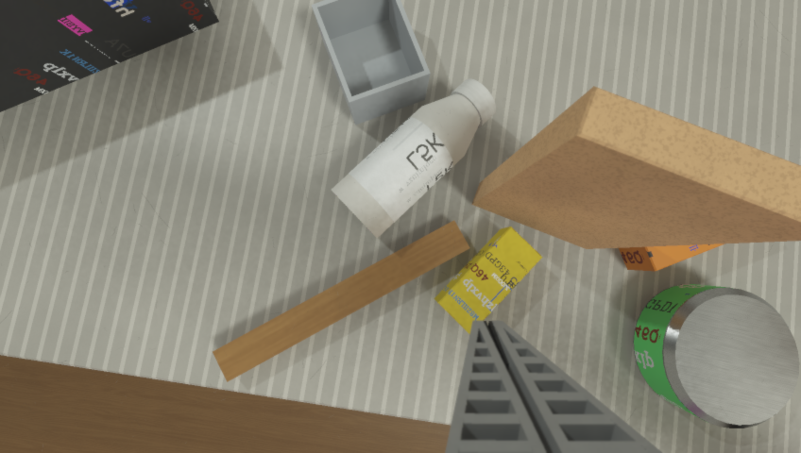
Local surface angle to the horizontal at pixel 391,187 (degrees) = 19
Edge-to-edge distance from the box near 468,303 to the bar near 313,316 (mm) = 8
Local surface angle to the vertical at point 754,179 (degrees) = 90
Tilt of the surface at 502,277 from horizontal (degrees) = 0
